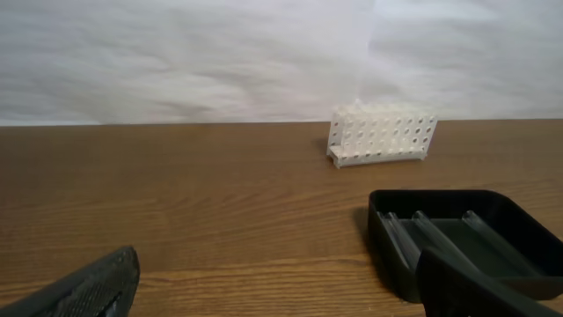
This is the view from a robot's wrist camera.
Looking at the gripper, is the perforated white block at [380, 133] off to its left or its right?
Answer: Right
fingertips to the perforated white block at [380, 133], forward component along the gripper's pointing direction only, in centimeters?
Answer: 37.8 cm
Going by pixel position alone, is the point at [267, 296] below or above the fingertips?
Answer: Below
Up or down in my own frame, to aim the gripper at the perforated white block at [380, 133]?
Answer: Down
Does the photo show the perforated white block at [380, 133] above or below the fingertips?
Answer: Above
